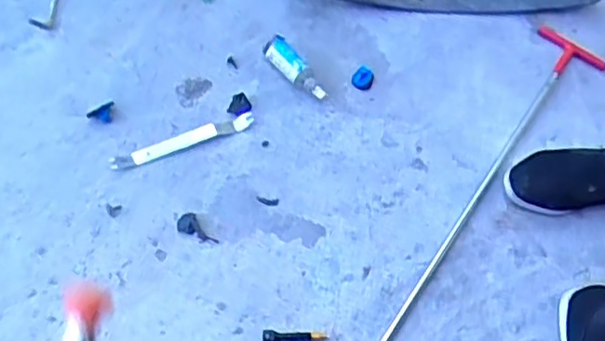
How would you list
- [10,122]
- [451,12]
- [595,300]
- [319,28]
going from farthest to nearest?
[451,12], [319,28], [10,122], [595,300]

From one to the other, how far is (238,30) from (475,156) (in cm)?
45.3

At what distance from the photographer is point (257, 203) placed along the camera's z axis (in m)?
0.971

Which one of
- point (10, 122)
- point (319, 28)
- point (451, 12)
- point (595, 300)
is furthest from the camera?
point (451, 12)

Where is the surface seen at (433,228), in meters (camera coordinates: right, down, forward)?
(0.201, 0.089, 0.985)

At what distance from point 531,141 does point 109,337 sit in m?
0.755

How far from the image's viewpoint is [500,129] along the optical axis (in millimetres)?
1104

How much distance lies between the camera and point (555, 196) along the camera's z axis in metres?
0.991

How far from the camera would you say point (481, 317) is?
0.933 m

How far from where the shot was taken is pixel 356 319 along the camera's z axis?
90.8cm

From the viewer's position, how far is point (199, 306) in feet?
2.958

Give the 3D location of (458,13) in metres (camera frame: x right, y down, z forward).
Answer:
(0.316, -0.318, 1.300)

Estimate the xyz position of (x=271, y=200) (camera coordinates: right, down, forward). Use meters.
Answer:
(-0.047, 0.046, 0.975)

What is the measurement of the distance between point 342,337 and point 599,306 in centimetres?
35.2

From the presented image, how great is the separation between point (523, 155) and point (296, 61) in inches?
16.54

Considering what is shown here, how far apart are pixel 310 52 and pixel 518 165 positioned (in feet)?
1.299

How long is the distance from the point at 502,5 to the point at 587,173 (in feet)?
1.610

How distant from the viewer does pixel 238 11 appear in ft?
3.687

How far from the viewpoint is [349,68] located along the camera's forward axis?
1.090m

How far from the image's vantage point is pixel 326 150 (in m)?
1.024

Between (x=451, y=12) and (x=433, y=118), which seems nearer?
(x=433, y=118)

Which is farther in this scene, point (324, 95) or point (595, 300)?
point (324, 95)

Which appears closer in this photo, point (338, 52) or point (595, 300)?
point (595, 300)
